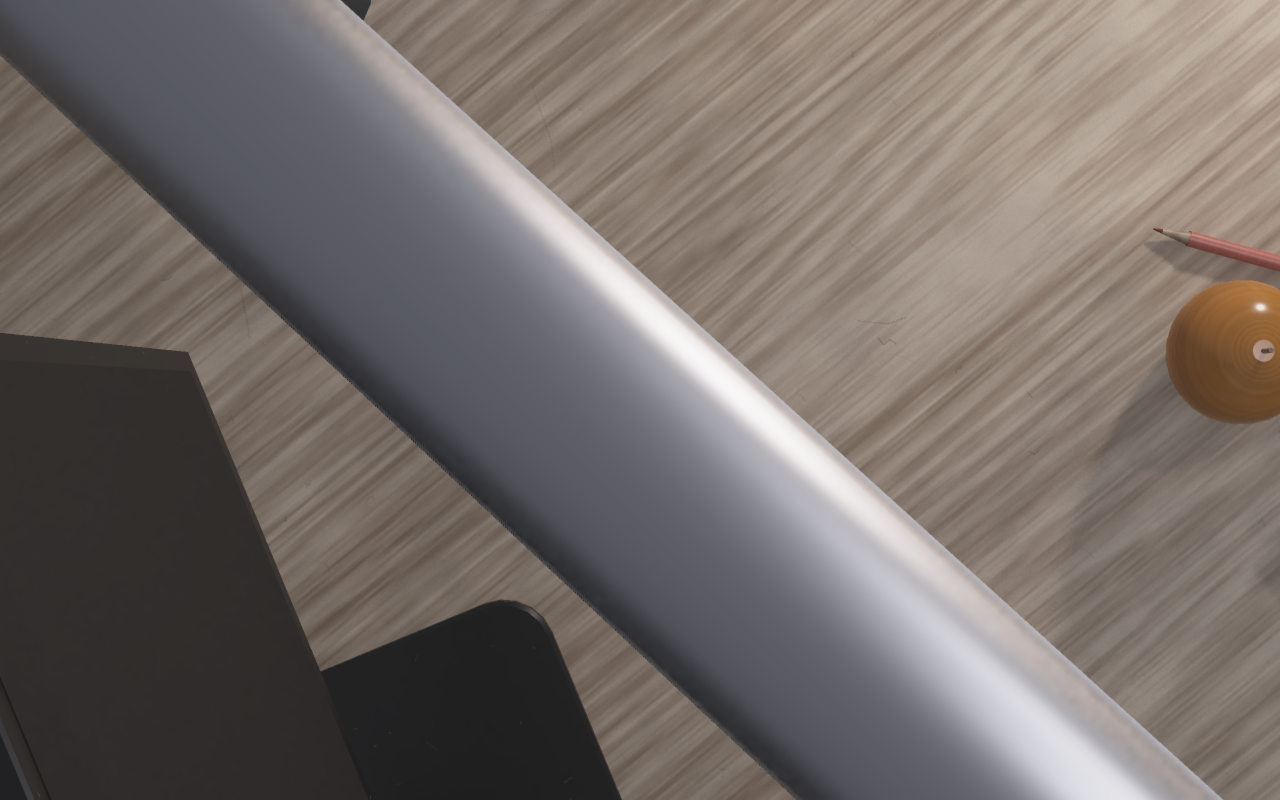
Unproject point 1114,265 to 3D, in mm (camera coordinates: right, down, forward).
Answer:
(233, -66, 879)

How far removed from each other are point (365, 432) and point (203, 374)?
0.09 meters

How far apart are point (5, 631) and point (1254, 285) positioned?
60.4cm

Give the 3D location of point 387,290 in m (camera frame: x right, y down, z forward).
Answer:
(-0.047, -0.020, 0.330)

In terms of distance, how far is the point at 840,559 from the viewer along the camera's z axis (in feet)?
1.06

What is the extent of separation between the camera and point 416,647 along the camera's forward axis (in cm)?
86.9

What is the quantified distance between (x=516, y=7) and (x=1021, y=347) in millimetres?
299

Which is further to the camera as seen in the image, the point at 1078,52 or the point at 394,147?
the point at 1078,52

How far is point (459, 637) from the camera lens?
0.87 metres

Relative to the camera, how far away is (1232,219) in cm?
87.9

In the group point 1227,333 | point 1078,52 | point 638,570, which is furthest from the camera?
point 1078,52

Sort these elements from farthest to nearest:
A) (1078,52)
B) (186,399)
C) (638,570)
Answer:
(1078,52), (186,399), (638,570)

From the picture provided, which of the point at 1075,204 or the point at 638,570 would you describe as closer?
the point at 638,570

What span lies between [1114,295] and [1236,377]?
83mm

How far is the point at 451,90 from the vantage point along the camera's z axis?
2.882 ft

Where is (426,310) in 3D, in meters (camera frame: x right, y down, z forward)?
(-0.039, -0.016, 0.329)

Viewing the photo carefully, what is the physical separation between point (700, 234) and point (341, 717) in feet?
0.96

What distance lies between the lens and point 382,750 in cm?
86.9

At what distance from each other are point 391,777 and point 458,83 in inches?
13.40

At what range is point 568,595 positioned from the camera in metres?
0.88

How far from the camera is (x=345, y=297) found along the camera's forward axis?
33.4 centimetres

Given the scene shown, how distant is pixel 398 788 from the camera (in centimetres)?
86.9

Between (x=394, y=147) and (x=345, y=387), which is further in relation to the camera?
(x=345, y=387)
